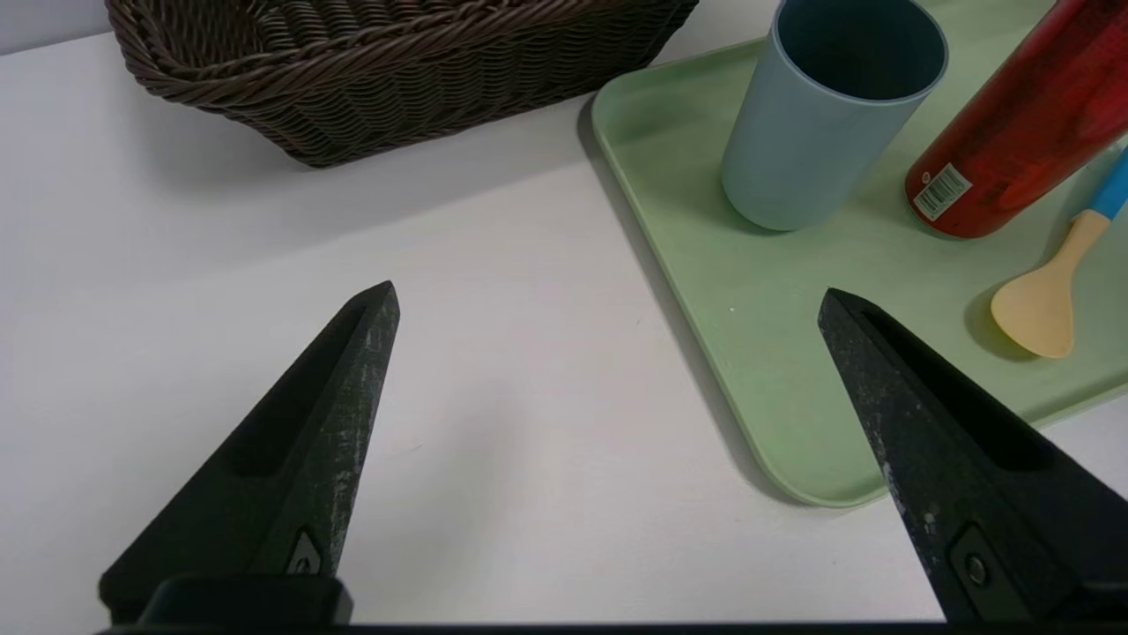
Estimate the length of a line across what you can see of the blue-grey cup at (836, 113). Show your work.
Real size: about 6.5 cm
Opposite edges: (749, 80), (894, 136)
Size in the image = sqrt((894 - 749)^2 + (136 - 80)^2) = 155 px
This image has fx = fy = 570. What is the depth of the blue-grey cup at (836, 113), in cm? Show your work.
Depth = focal length * real size / size in the image = 570 * 6.5 / 155 = 23.9 cm
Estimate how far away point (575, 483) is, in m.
0.26
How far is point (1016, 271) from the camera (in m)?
0.30
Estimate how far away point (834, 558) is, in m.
0.25
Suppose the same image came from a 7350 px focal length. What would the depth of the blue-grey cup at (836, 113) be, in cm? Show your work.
Depth = focal length * real size / size in the image = 7350 * 6.5 / 155 = 308.2 cm
